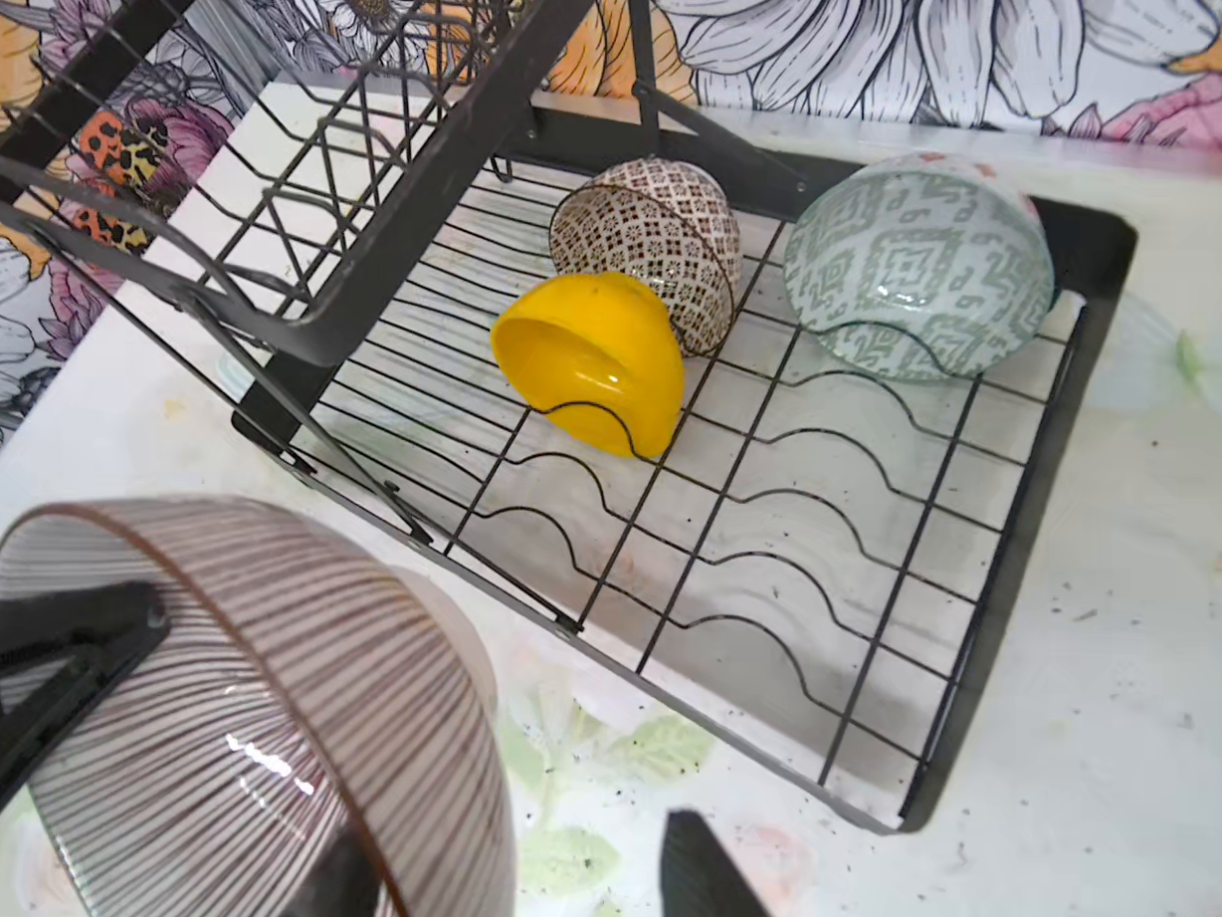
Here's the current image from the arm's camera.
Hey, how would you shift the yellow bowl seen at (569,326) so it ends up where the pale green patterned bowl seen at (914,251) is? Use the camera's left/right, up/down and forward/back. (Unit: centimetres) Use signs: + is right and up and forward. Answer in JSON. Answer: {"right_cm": 19.0, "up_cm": 4.7, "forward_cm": 4.6}
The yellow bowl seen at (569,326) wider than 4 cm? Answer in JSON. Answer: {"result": true}
